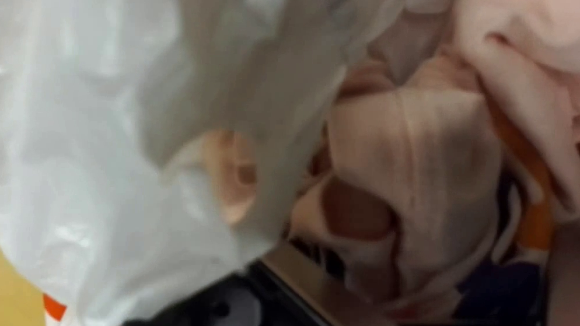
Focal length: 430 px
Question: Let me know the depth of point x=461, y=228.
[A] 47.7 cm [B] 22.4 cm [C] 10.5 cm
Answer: C

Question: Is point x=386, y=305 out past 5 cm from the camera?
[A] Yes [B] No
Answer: A

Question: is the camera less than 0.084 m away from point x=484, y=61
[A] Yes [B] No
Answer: B

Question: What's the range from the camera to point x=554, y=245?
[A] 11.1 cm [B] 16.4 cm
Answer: A

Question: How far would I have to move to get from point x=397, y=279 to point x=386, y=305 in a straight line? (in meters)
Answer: 0.007 m

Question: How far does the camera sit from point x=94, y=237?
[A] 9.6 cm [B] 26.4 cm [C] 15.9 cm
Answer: A

